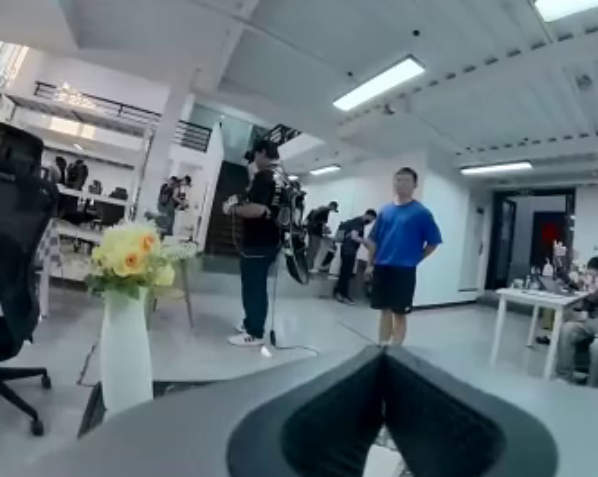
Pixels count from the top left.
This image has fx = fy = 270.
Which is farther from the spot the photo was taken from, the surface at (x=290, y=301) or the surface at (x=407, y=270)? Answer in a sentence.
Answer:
From the camera's viewpoint, the farther of the surface at (x=290, y=301) and the surface at (x=407, y=270) is the surface at (x=290, y=301).
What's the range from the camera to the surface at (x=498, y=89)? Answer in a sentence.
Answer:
The photo places the surface at (x=498, y=89) at a depth of 2.08 m.
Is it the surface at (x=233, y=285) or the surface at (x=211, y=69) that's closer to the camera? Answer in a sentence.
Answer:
Between the surface at (x=233, y=285) and the surface at (x=211, y=69), the one that comes first in depth is the surface at (x=211, y=69).
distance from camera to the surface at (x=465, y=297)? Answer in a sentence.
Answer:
Looking through the camera, the surface at (x=465, y=297) is about 4.57 m away.
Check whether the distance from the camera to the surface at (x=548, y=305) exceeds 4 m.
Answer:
No
